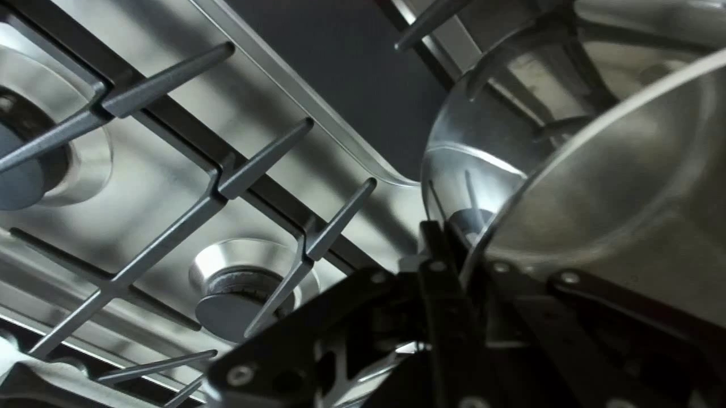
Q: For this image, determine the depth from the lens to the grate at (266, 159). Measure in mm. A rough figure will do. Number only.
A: 251
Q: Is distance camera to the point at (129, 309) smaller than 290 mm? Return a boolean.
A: False
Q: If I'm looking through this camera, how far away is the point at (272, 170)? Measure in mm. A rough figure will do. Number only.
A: 375
